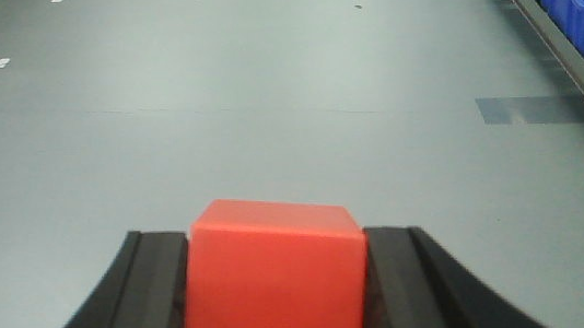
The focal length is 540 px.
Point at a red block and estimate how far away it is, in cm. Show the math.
Pixel: (277, 269)
Edge pixels: (186, 298), (362, 309)
Size in pixels = √((362 − 186)² + (309 − 298)²) = 176 px
Real size ≈ 3.5 cm
Depth = focal length × real size ÷ size in pixels = 540 × 3.5 ÷ 176 = 10.7 cm
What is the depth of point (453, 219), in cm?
130.8
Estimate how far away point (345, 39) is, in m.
2.001
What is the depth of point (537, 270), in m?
1.178
